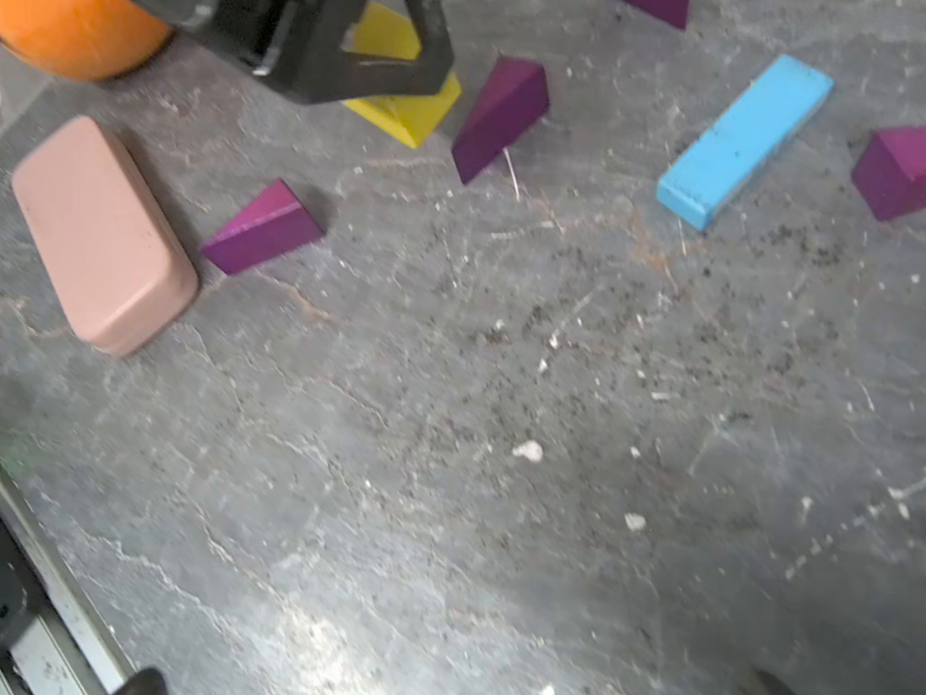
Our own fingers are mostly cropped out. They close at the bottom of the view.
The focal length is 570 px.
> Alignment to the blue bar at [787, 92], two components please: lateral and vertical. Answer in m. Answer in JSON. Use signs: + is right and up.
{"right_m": 0.151, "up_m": 0.077}
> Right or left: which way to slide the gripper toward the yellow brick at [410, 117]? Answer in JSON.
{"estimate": "left"}
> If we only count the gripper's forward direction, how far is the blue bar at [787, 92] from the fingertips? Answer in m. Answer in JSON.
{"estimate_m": 0.232}
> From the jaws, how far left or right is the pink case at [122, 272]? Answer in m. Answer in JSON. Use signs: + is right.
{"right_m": -0.192}
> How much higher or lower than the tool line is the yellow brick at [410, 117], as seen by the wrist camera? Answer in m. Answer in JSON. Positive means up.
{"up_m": 0.071}
